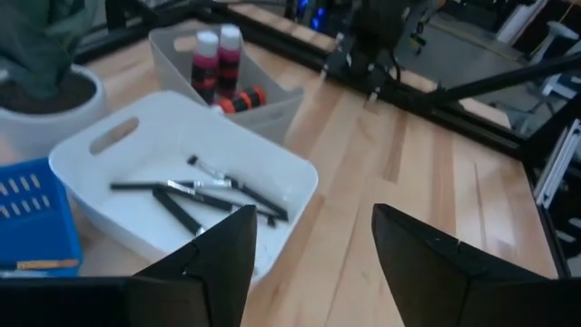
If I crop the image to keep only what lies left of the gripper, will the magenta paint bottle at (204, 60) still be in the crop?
yes
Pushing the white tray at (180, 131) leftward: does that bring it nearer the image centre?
no
